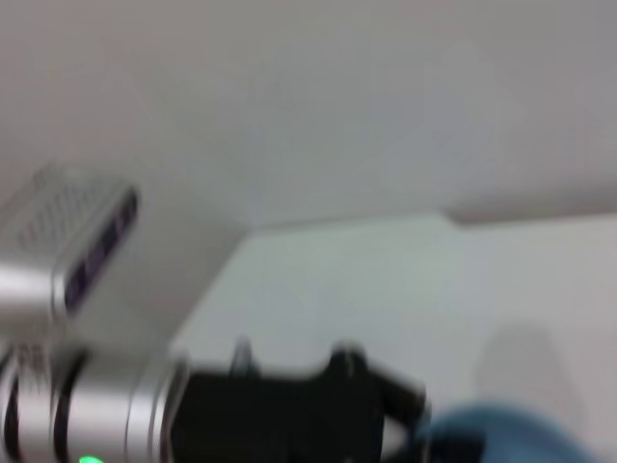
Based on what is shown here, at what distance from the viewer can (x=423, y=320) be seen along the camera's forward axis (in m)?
0.493

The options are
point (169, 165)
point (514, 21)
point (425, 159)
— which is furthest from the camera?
point (169, 165)

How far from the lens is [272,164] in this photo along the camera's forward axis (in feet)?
2.178

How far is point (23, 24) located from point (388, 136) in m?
0.420

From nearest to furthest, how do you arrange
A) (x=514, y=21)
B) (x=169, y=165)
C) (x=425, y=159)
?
(x=514, y=21) → (x=425, y=159) → (x=169, y=165)

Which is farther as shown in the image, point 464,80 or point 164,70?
point 164,70

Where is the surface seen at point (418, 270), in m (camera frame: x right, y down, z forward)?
(0.096, 0.035, 0.542)

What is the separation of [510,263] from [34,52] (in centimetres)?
56.8

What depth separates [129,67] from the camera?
2.047 ft

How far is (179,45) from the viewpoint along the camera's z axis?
56.3cm

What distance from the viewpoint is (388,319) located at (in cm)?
52.1

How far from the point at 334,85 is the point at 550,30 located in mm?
189

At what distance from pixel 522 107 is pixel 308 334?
293 mm

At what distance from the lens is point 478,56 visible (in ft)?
1.390

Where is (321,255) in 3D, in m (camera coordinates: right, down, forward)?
(0.007, 0.026, 0.672)

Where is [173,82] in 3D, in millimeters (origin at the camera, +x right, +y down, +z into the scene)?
(-148, -157, 614)

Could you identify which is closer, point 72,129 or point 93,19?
point 93,19

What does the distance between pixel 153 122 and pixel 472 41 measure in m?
0.409

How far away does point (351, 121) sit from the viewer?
0.545 metres

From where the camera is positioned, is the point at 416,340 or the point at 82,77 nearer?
the point at 416,340

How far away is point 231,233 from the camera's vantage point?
2.777ft

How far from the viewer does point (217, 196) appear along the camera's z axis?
2.544 ft

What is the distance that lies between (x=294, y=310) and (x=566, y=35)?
376 millimetres
